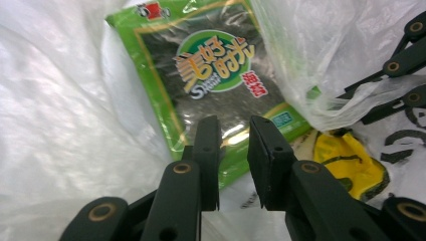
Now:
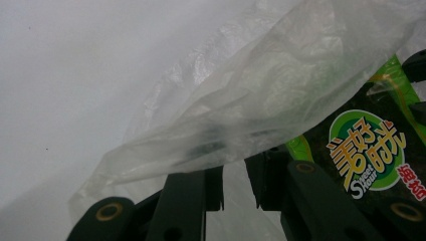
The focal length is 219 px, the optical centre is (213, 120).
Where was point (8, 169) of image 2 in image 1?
out of view
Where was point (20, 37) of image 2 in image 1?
out of view
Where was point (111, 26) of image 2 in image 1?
out of view
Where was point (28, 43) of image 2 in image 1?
out of view
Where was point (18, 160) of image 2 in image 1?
out of view
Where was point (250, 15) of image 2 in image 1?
out of view
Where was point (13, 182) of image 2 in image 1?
out of view
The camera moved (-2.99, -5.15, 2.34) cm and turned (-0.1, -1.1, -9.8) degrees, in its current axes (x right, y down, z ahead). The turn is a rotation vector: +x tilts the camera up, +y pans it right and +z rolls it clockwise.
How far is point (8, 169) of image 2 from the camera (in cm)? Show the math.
Match in image 1: out of view, so can't triangulate
Depth by eye: about 12.3 cm
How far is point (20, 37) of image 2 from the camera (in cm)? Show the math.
Match in image 1: out of view, so can't triangulate
Depth by eye: about 14.5 cm
